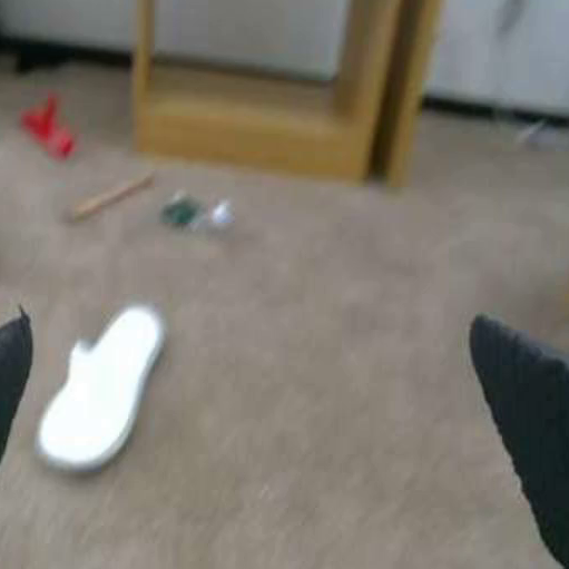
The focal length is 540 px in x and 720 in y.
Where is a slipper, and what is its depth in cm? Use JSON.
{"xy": [87, 423], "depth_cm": 66.5}
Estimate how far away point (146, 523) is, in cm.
61.1
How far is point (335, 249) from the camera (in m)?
1.11
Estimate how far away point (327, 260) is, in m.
1.08
